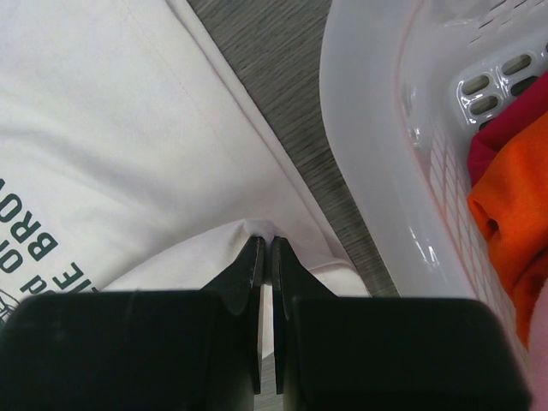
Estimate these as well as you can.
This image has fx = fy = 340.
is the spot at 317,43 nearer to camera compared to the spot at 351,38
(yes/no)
No.
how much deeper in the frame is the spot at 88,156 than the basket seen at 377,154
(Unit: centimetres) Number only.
14.3
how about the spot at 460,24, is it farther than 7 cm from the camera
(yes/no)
Yes.
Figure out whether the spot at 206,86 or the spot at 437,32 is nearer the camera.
spot at 437,32
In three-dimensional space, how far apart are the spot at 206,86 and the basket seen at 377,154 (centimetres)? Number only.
13.5
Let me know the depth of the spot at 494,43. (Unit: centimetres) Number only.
13.5
